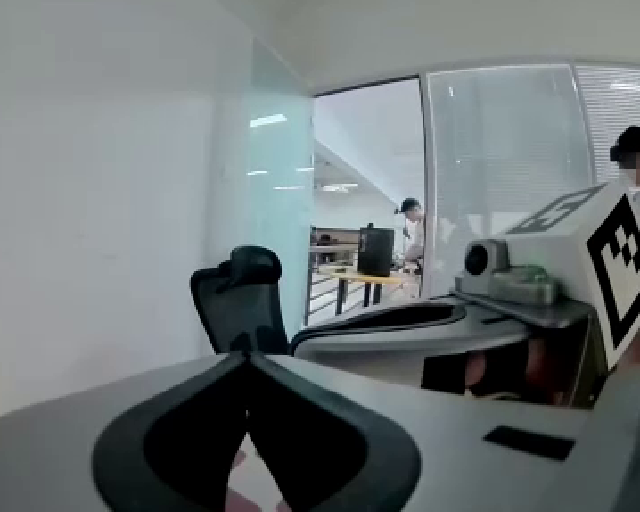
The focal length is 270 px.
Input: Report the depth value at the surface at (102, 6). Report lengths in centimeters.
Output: roughly 55.2 cm
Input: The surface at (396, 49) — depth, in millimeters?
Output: roughly 1703 mm
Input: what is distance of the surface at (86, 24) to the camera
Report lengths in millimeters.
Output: roughly 525 mm
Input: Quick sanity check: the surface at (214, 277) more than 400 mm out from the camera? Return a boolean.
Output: true
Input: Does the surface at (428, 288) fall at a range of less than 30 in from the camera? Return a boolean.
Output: false
